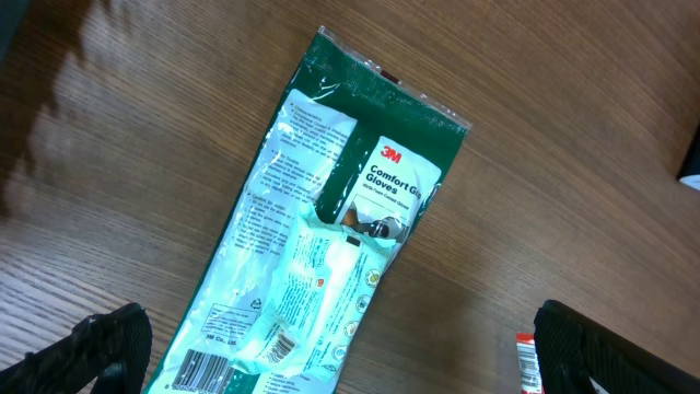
### Estimate how far from the lens pixel (303,289) is. [centimeters] Round it. Tell me briefly.
About 24 centimetres.

### Is pixel (610,132) or pixel (338,34) the nearer one? Answer in a sentence.
It's pixel (338,34).

### Would you say pixel (108,360) is behind pixel (467,201), depth-wise, from the camera's view?
No

### How far from pixel (338,34) is pixel (84,186), in centimeters? Round it. Tell me briefly.
Around 20 centimetres.

### I need the actual distance from pixel (46,217) to pixel (303,289), not the on-screen one. [centimeters] Round it. Answer in a sentence.
They're about 17 centimetres apart.

### Camera distance of pixel (84,186), in centimeters? Round it. Tell me briefly.
Depth: 23 centimetres.

